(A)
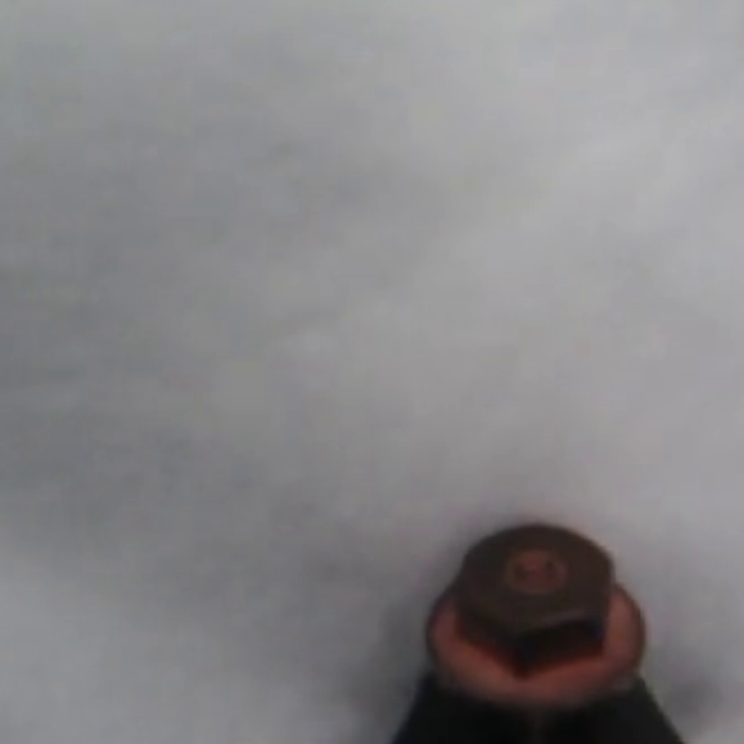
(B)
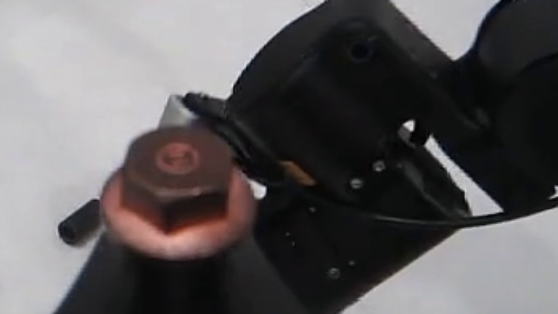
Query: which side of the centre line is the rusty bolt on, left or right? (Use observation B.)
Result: left
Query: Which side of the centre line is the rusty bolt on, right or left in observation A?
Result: right
